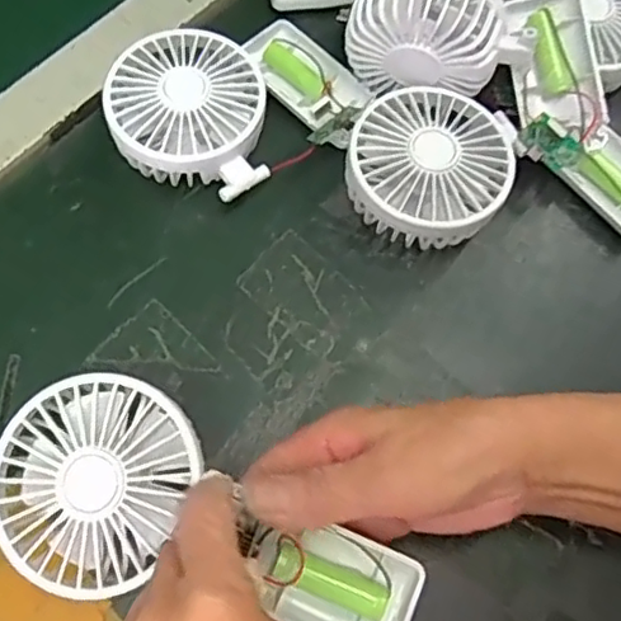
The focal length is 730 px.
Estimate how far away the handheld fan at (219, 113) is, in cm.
42.3
